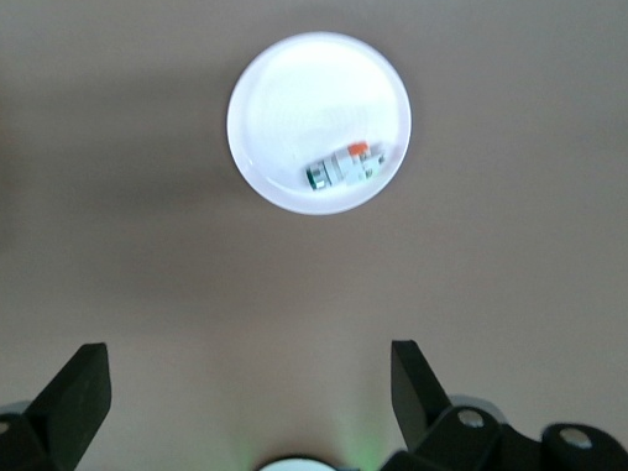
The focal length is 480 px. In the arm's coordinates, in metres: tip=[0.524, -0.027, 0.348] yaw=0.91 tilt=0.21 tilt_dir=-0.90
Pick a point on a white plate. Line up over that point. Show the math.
White plate: at (319, 93)
Going straight down, the gripper lands at: (285, 127)
Offset right in the image ≈ 0.035 m
Offset up in the image ≈ 0.035 m
Image right, in the arm's axes = (cos(yaw), sin(yaw)) = (cos(0.91), sin(0.91)) = (0.614, 0.790)
Image up, in the arm's axes = (-sin(yaw), cos(yaw)) = (-0.790, 0.614)
Move = offset right × image right + offset up × image up = 0.035 × (0.614, 0.790) + 0.035 × (-0.790, 0.614) = (-0.006, 0.049) m
New position = tip + move = (0.524, -0.027) + (-0.006, 0.049) = (0.518, 0.022) m
Length of the move = √((-0.006)² + 0.049²) = 0.049 m
Lined up already (within 0.02 m)? 0.049 ≥ 0.02, so no
